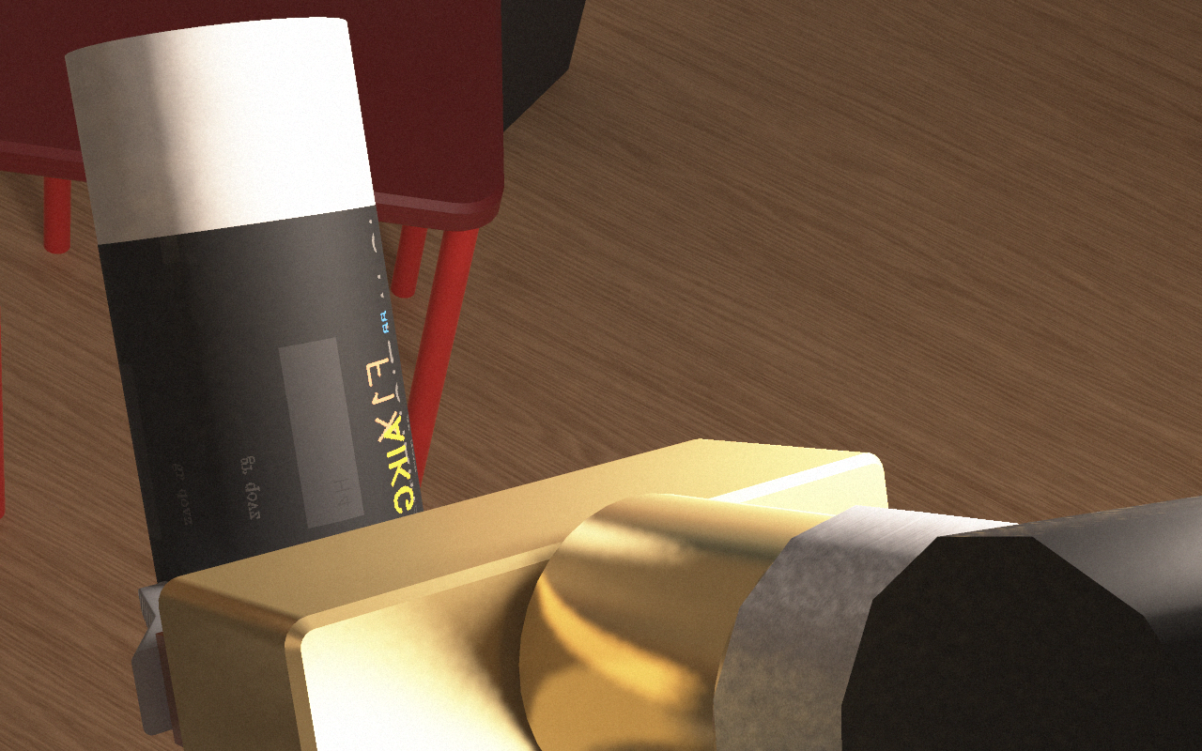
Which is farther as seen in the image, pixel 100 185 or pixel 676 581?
pixel 100 185

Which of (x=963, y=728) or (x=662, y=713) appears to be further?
(x=662, y=713)

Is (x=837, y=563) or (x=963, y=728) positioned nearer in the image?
(x=963, y=728)

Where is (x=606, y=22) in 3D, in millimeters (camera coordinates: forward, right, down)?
(2471, 7, -497)

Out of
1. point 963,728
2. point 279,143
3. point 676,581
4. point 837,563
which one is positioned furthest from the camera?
point 279,143

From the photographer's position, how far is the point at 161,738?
5.012 ft

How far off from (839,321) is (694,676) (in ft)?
6.275

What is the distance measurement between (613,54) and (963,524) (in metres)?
2.244

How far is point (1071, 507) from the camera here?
6.512 ft

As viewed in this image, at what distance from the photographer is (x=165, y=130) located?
1.154 ft

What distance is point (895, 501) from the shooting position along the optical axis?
1.929 m

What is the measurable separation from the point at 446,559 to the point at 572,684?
33 millimetres

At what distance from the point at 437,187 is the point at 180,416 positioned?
106.0 cm

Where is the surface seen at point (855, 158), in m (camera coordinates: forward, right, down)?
(2.372, 0.343, -0.294)

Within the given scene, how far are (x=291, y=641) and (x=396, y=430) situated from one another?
0.130m

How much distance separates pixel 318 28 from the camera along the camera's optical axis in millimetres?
364

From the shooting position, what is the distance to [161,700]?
30.1 centimetres

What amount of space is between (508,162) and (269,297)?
73.21 inches

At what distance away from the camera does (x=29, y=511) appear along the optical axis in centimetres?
166.6

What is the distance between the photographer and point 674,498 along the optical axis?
27.5 cm

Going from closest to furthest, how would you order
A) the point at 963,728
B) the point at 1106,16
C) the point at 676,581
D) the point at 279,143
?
the point at 963,728, the point at 676,581, the point at 279,143, the point at 1106,16

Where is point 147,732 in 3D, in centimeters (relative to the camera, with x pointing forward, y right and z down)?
(30.0, -7.7, 6.1)

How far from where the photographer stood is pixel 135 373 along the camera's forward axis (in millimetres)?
367
